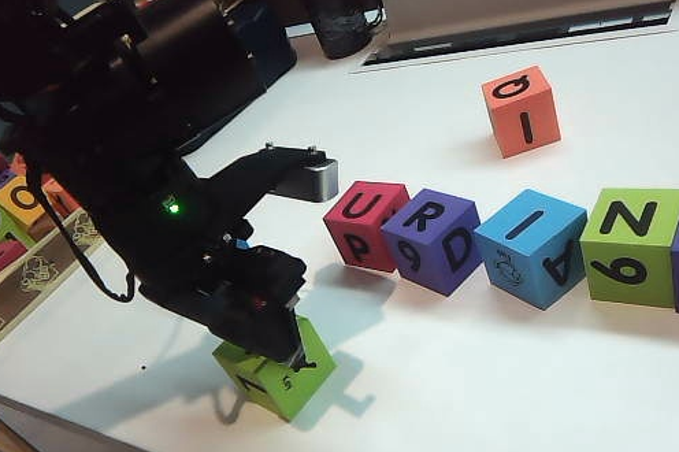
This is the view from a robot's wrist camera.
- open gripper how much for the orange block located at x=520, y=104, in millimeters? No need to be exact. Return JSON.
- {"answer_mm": 51}
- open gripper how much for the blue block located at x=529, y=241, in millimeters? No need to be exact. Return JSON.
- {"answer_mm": 79}
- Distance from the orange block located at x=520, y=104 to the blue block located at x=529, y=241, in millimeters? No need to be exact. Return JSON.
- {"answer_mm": 183}
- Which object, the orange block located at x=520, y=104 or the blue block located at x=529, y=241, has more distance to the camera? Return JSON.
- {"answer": "orange block"}
